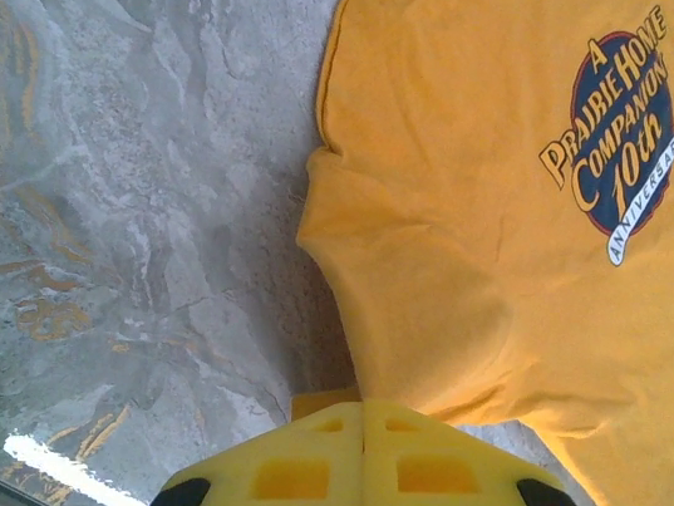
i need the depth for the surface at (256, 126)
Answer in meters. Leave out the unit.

0.222

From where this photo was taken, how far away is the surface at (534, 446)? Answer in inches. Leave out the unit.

14.3

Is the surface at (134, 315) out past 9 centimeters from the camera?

Yes

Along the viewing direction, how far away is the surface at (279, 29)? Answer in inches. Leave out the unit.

8.7

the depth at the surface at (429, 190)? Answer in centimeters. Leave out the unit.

27.2

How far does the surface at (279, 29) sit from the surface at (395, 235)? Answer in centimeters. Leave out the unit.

11.4

